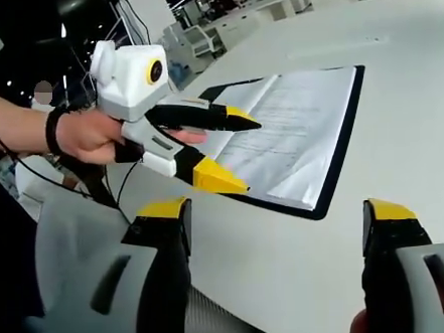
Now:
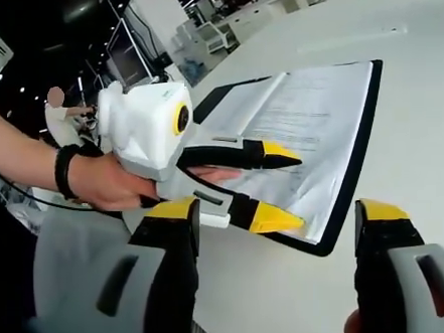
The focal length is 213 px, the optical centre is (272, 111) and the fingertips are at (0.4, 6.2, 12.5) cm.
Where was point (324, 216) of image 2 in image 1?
[317, 188]
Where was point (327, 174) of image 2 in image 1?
[318, 155]
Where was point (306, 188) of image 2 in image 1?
[300, 165]
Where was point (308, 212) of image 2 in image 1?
[303, 183]
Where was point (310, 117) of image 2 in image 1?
[302, 111]
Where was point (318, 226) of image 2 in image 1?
[312, 195]
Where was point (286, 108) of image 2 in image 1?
[280, 104]
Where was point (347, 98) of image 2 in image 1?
[334, 96]
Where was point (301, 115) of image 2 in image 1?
[294, 109]
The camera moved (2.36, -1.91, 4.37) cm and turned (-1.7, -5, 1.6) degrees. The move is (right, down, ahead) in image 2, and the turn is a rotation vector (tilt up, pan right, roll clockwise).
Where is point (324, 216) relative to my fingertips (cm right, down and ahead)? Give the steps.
Match in image 1: (317, 188)
Lens distortion: too large to triangulate
Depth ≈ 17.3 cm
Right of the camera ≈ 4.7 cm
Down from the camera ≈ 9.6 cm
From the fingertips = (right, down, depth) − fingertips = (4.7, 9.6, 17.3) − (0.4, 6.2, 12.5) = (4.3, 3.4, 4.8) cm
If I closed now, would that point be between the fingertips? no
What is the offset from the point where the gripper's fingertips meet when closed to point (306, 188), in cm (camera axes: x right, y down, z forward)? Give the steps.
Match in image 1: (300, 165)
Lens distortion: too large to triangulate
Depth ≈ 20.0 cm
Right of the camera ≈ 3.3 cm
Down from the camera ≈ 7.7 cm
From the fingertips = (right, down, depth) − fingertips = (3.3, 7.7, 20.0) − (0.4, 6.2, 12.5) = (2.9, 1.5, 7.5) cm
If I closed now, would that point be between the fingertips? no
